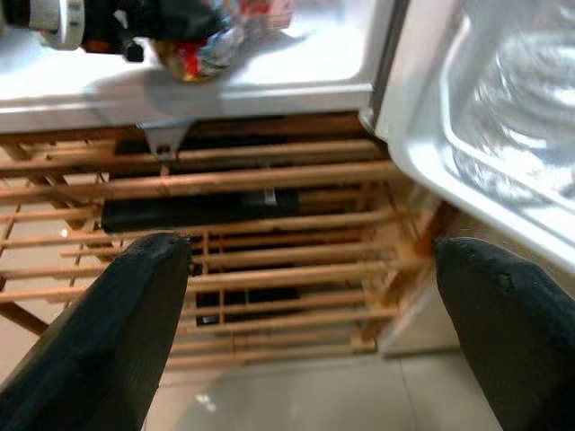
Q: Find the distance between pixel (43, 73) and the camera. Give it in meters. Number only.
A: 0.311
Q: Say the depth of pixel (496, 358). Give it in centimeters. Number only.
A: 7.5
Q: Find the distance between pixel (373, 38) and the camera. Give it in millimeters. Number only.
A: 293
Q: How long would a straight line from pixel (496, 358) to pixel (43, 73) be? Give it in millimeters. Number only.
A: 375
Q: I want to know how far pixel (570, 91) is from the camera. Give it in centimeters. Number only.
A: 14.7
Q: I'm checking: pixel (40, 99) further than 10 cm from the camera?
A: Yes.
